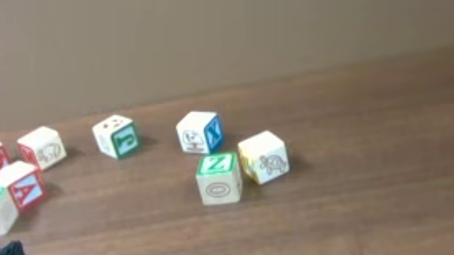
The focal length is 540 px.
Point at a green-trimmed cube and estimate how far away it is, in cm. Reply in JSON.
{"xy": [217, 166], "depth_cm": 43.2}
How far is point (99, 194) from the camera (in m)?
0.476
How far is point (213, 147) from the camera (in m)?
0.518
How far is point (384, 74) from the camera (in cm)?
61.2
